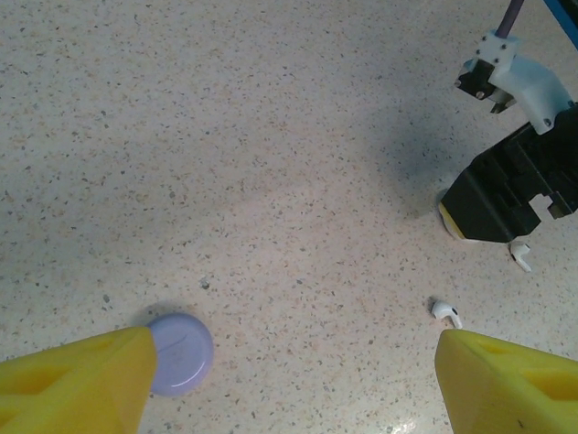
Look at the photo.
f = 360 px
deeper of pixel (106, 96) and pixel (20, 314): pixel (106, 96)
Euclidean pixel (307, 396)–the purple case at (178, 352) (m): 0.099
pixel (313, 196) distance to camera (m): 0.308
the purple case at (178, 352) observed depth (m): 0.219
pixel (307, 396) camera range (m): 0.253
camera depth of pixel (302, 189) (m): 0.307
